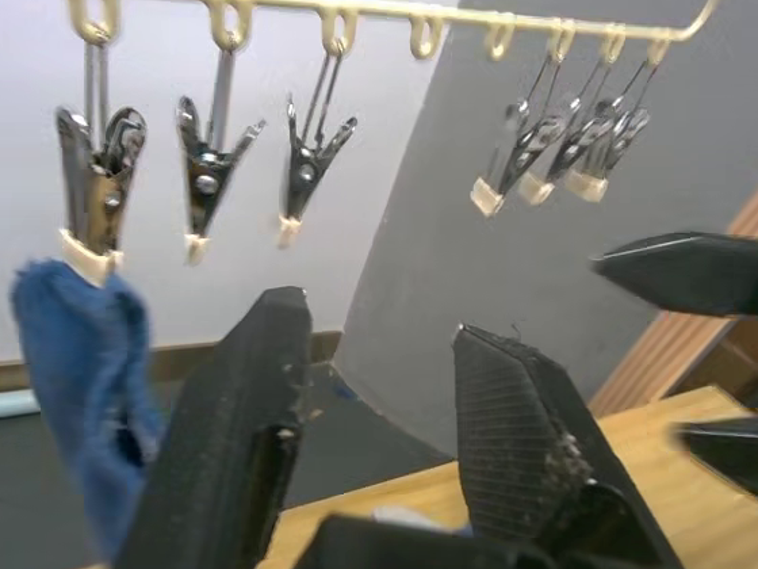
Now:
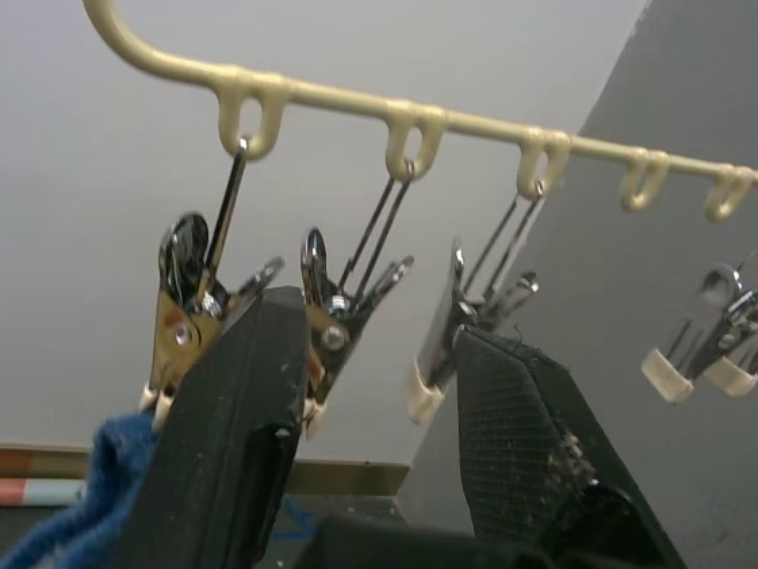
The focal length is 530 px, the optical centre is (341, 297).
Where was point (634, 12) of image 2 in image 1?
out of view
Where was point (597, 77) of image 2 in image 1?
out of view
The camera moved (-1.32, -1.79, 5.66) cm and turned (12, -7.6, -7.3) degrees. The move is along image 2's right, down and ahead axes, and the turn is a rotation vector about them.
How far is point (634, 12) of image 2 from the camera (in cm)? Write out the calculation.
Match in image 1: out of view, so can't triangulate
Depth: about 83.7 cm
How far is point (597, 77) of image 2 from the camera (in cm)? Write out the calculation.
Match in image 1: out of view, so can't triangulate
Depth: about 86.7 cm
